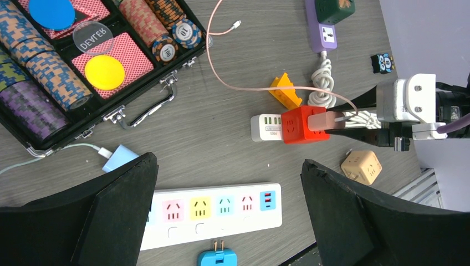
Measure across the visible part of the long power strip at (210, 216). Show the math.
Real span ≈ 8.2 cm
Opposite edges: (205, 187), (214, 238)
Span in pixels = √((214 − 205)² + (238 − 187)²) = 52 px
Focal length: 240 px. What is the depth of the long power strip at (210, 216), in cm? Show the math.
Distance = focal length × real span / span in pixels = 240 × 8.2 / 52 = 37.8 cm
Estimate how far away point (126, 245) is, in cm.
10.4
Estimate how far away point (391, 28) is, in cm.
71.5
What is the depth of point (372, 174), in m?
0.520
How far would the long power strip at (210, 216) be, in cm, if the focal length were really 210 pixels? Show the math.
Distance = focal length × real span / span in pixels = 210 × 8.2 / 52 = 33.1 cm
